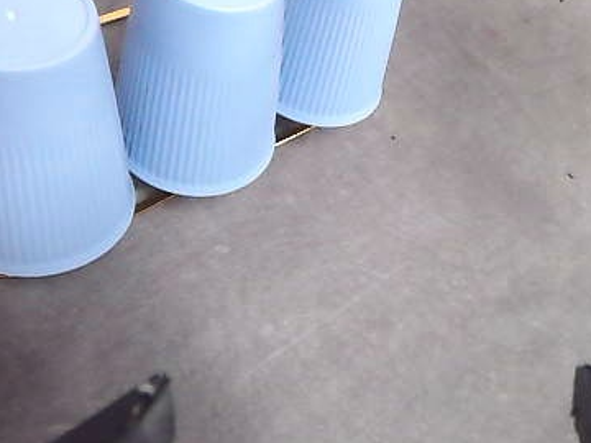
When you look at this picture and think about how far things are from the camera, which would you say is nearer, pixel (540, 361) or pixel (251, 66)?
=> Pixel (251, 66).
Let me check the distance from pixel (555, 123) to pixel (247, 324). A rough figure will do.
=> 281 mm.
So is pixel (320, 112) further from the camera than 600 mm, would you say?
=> No.
